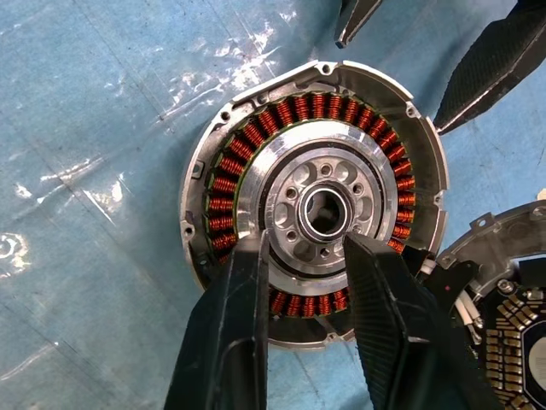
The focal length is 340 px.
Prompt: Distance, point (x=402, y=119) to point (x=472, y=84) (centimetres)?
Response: approximately 3.2 cm

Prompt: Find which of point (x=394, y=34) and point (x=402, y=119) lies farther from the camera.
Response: point (x=394, y=34)

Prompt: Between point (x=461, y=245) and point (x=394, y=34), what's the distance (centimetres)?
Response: approximately 9.3 cm

